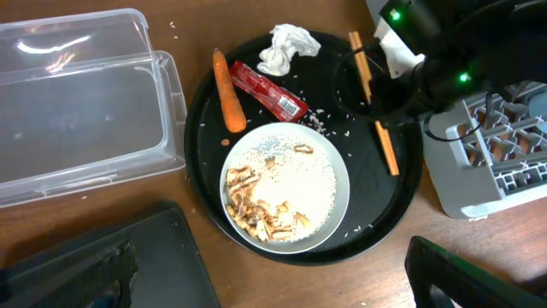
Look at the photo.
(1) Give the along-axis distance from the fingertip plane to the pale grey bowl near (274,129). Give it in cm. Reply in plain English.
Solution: For the fingertips to be even with the pale grey bowl near (274,129), the arm must advance 32.0 cm.
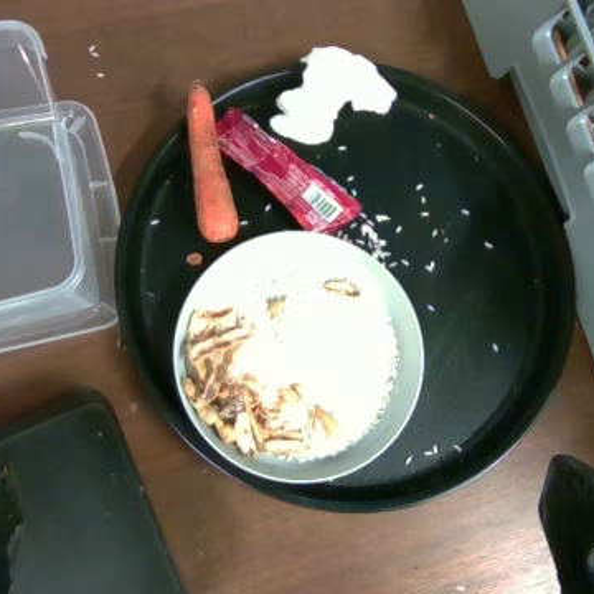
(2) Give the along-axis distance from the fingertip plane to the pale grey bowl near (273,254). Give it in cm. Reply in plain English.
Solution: For the fingertips to be even with the pale grey bowl near (273,254), the arm must advance 31.8 cm.
